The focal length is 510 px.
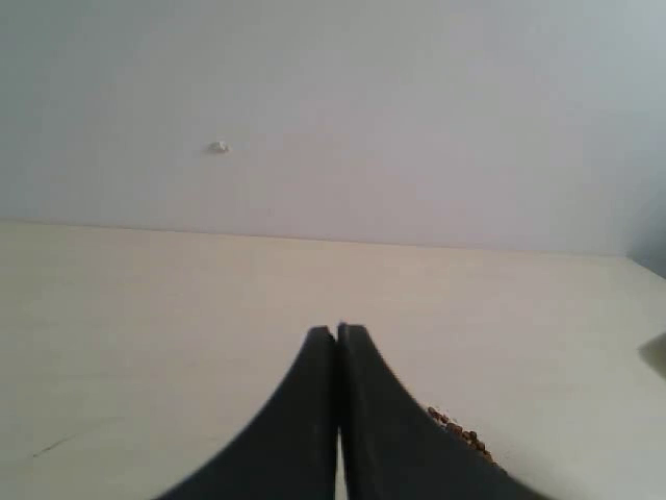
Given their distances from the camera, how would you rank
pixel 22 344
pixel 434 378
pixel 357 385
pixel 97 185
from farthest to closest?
pixel 97 185 → pixel 434 378 → pixel 22 344 → pixel 357 385

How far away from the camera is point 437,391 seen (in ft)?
1.636

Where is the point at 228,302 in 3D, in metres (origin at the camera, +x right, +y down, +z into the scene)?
(-0.115, 0.084, 0.572)

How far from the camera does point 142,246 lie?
648 millimetres

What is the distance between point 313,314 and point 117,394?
0.238m

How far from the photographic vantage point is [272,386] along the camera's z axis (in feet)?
1.487

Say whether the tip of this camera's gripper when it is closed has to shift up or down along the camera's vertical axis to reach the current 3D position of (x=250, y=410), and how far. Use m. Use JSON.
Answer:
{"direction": "down", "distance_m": 0.119}

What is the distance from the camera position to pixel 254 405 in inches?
16.81

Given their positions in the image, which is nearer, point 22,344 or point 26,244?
point 22,344

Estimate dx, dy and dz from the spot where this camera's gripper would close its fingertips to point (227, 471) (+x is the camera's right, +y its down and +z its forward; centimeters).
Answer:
(-1.5, -0.1, -5.5)

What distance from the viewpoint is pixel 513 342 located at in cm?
62.6

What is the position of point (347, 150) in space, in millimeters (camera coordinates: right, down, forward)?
(23, -111, 741)

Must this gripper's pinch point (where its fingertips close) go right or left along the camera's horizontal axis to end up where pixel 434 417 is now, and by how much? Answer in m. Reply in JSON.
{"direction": "right", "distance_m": 0.090}

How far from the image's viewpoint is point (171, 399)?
416 millimetres

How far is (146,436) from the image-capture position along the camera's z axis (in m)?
0.377

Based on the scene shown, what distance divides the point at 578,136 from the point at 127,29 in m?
0.717

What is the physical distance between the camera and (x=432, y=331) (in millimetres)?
608

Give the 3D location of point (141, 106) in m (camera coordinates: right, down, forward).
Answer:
(-0.230, -0.145, 0.625)

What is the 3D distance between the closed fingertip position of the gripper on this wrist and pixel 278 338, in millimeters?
421

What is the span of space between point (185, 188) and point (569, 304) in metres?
0.584

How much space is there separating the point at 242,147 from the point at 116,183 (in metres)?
0.167

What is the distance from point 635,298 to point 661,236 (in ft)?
0.948

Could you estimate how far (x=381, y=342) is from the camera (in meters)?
0.552

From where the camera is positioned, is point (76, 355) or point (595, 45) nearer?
point (76, 355)

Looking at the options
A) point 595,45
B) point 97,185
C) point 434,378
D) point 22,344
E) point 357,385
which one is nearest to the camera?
point 357,385

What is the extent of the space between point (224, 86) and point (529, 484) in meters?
0.533

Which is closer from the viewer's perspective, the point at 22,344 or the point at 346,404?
the point at 346,404
